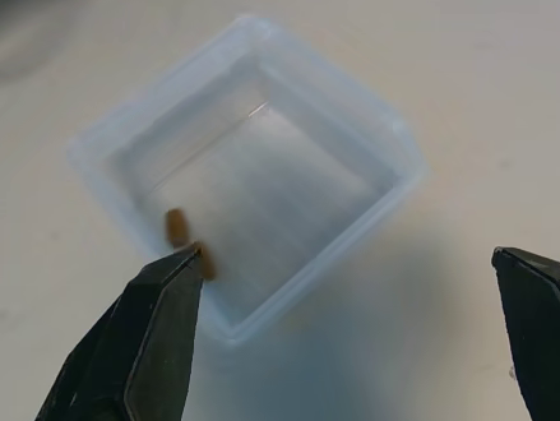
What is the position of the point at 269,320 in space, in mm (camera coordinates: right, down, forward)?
(-4, 43, 193)

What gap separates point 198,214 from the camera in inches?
8.89

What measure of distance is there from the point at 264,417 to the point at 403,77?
0.166m

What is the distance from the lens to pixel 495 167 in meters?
0.207

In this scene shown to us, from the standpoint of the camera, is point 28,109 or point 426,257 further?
point 28,109

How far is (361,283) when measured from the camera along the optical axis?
0.194 meters

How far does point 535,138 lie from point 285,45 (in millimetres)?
122

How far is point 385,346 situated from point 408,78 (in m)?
0.131

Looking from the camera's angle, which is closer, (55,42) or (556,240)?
(556,240)

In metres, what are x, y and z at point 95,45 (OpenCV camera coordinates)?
(-0.108, -0.097, 0.306)

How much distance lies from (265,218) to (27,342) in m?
0.111

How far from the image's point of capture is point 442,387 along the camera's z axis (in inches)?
6.56

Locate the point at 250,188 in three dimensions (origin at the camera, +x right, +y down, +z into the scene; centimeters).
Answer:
(-1.3, -1.0, 23.1)

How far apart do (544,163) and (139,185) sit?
180 mm

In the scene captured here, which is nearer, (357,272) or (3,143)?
(357,272)

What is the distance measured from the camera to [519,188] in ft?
0.655

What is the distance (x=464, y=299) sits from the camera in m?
0.181

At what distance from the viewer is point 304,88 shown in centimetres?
24.9

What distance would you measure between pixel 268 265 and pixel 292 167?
0.169ft

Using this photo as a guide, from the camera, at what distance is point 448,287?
0.606 ft

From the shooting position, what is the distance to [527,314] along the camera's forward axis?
10.2cm
